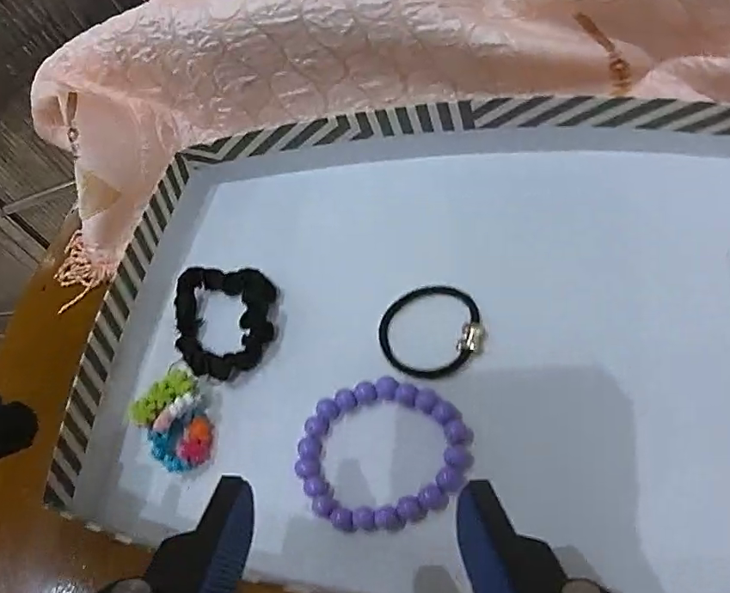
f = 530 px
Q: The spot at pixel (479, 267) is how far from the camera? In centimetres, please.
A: about 23.7 cm
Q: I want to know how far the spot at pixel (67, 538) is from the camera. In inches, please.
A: about 9.2 in
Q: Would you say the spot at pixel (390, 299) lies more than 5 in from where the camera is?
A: yes
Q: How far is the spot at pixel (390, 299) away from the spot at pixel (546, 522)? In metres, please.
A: about 0.121 m
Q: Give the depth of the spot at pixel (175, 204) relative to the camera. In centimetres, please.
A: about 30.6 cm
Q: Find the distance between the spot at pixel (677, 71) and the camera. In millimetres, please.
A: about 236 mm
